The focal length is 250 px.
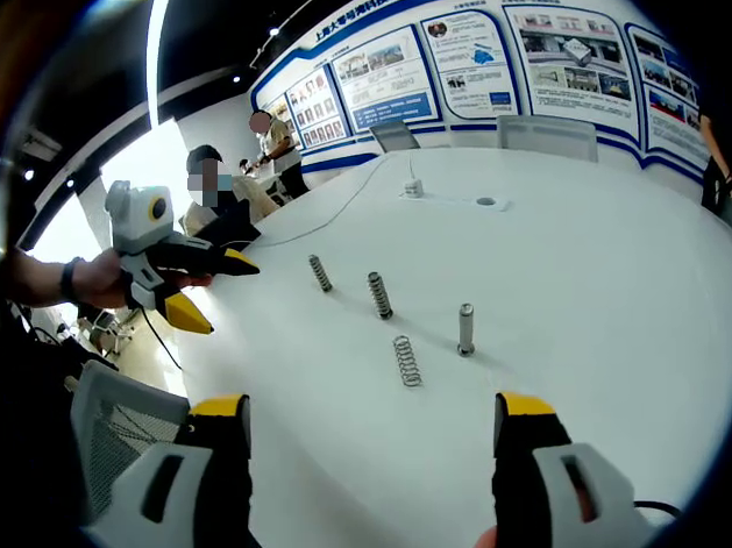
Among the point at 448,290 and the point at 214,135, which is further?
the point at 214,135

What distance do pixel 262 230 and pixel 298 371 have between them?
56.8cm

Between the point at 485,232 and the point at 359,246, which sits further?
the point at 359,246

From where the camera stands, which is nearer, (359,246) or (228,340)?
(228,340)

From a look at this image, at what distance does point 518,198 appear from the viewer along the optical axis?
41.8 cm

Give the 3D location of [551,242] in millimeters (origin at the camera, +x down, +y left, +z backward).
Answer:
(-49, -272, -285)

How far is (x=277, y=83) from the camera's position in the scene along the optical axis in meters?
2.852

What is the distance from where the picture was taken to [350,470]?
14.7 centimetres

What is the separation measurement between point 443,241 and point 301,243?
0.977 ft

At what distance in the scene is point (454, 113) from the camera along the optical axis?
1754 millimetres

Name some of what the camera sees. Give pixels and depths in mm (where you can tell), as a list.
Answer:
- white table [602,262]
- loose spring [404,361]: 220 mm

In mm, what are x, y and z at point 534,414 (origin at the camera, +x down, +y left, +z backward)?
(55, -66, -68)

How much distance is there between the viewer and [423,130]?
209.8 centimetres

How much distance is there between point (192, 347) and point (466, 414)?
424mm

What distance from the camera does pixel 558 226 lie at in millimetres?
310

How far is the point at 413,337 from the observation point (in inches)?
9.44

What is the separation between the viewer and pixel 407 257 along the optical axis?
0.357 m

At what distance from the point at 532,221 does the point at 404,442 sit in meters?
0.382
